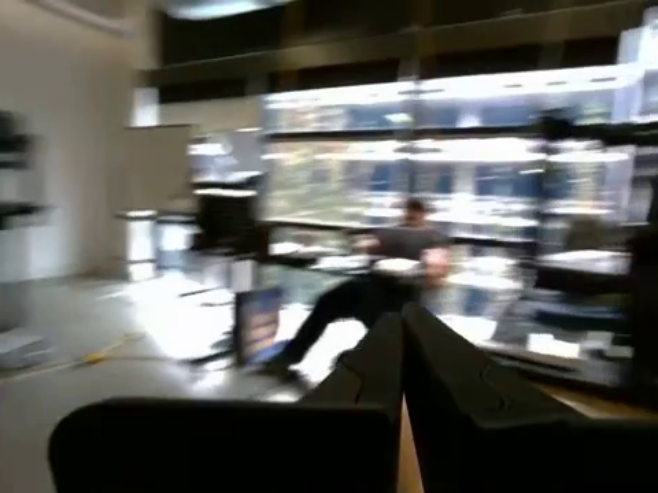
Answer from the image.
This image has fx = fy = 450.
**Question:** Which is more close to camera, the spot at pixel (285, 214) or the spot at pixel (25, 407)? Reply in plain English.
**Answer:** Between the spot at pixel (25, 407) and the spot at pixel (285, 214), the nearer to the camera turns out to be the spot at pixel (25, 407).

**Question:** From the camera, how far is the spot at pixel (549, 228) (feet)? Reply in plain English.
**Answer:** From the viewpoint of this photo, the spot at pixel (549, 228) is 8.5 ft away.

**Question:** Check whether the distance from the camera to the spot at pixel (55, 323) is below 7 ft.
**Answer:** no

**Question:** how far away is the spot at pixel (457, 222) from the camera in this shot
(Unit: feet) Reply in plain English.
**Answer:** The estimated depth of the spot at pixel (457, 222) from the camera is 10.5 ft.

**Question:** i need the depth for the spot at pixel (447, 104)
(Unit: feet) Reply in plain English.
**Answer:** From where the picture was taken, the spot at pixel (447, 104) is about 10.5 ft away.

